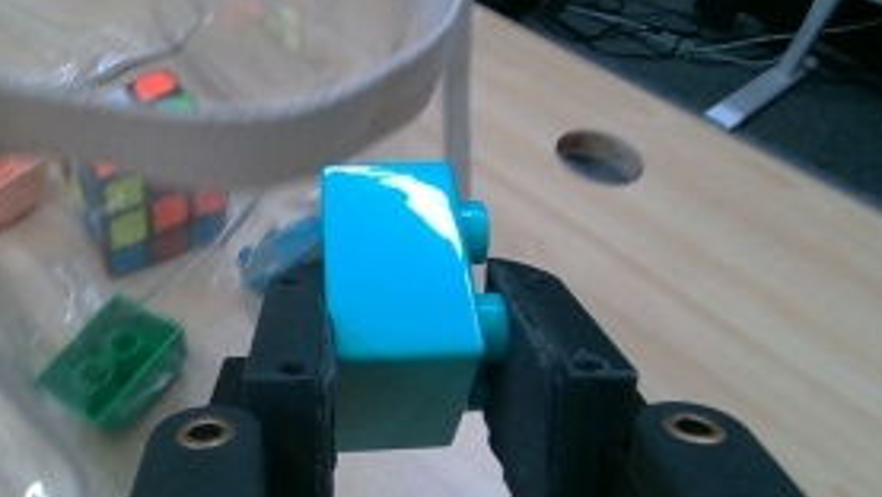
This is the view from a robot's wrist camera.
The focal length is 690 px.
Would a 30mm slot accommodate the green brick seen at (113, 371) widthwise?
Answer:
Nope.
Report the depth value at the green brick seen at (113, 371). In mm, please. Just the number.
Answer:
249
